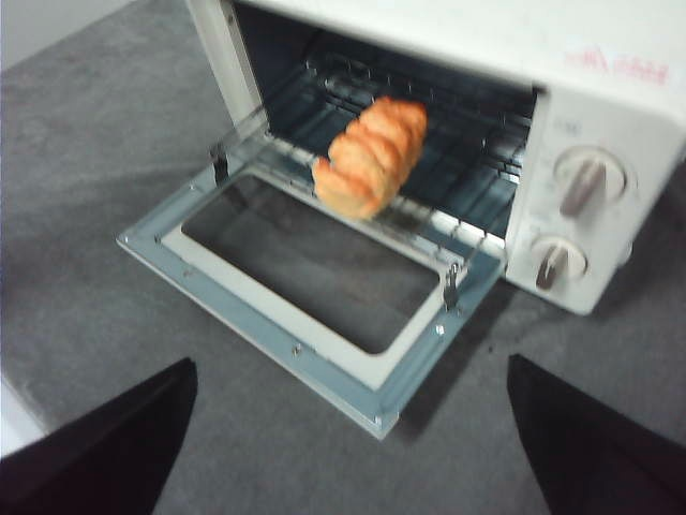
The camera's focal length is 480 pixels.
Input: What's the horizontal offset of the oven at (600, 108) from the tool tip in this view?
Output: From here, 11.8 cm to the right.
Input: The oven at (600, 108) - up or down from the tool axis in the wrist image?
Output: In the picture, up.
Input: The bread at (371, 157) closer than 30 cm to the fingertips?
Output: yes
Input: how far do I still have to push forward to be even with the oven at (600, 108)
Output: 13.7 cm more.
